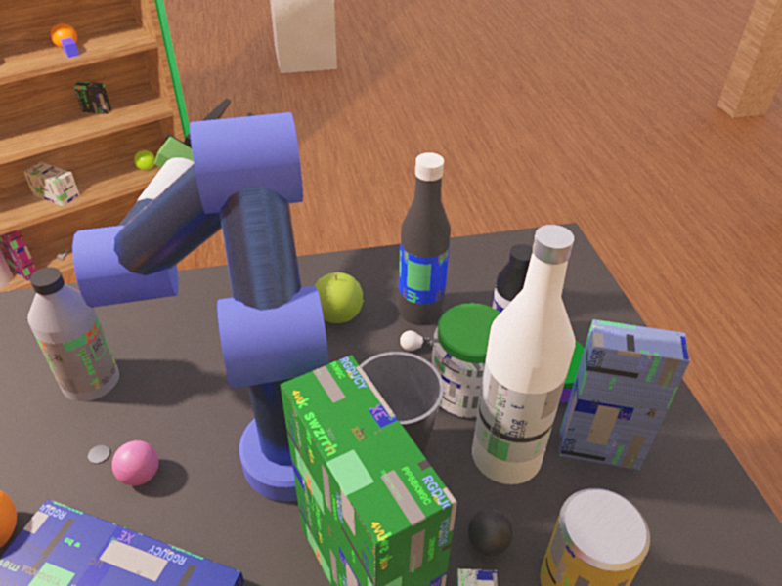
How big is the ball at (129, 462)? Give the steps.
Physical span ≈ 4.3 cm
Edges: (112, 462), (157, 462)
Span in pixels = 157 - 112 = 45 px
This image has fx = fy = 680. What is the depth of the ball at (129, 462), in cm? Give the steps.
Depth = focal length * physical span / span in pixels = 680 * 4.3 / 45 = 65.0 cm
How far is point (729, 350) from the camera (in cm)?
186.0
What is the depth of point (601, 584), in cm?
56.0
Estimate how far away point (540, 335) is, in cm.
58.4
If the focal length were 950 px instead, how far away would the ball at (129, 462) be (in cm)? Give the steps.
Depth = focal length * physical span / span in pixels = 950 * 4.3 / 45 = 90.8 cm
